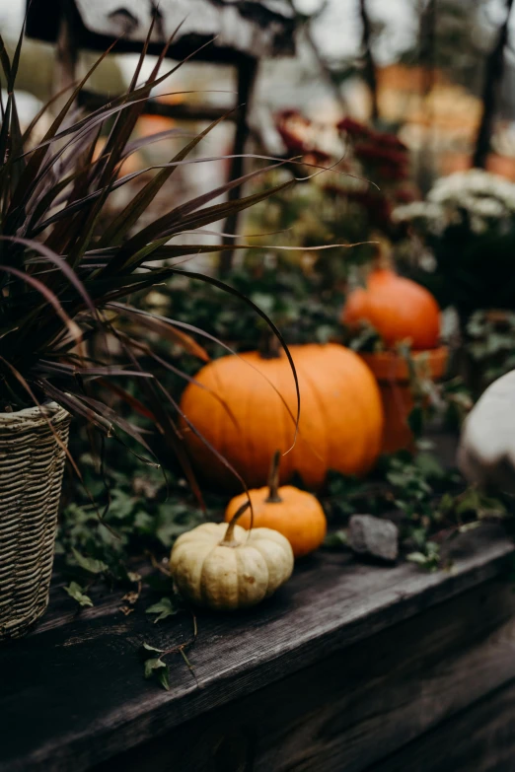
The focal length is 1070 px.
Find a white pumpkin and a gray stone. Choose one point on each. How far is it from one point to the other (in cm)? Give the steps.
White pumpkin: pixel (230, 564), depth ≈ 79.6 cm
Gray stone: pixel (374, 536), depth ≈ 91.2 cm
Gap in the image plane ≈ 12.0 cm
Depth gap = 91.2 - 79.6 = 11.6 cm
Total distance = √(gap in the image plane² + depth gap²) = √(12.0² + 11.6²) = 16.7 cm
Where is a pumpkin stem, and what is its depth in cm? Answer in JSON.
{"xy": [274, 480], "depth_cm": 89.8}
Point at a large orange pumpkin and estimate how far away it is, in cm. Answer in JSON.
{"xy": [271, 424], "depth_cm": 102.5}
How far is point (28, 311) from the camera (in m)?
0.745
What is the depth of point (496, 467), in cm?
95.2
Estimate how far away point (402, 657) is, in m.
0.874
